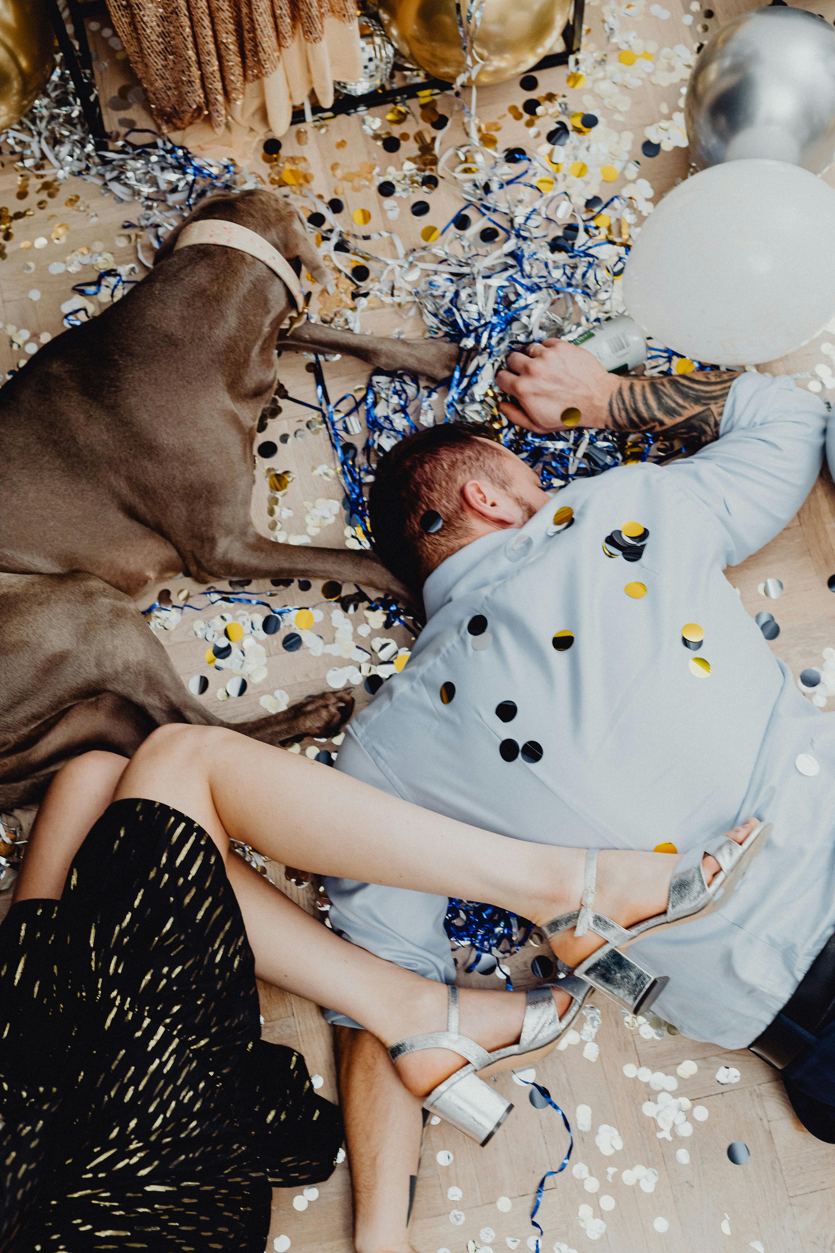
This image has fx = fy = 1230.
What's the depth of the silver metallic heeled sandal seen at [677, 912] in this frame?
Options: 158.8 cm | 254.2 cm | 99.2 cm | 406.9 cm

99.2 cm

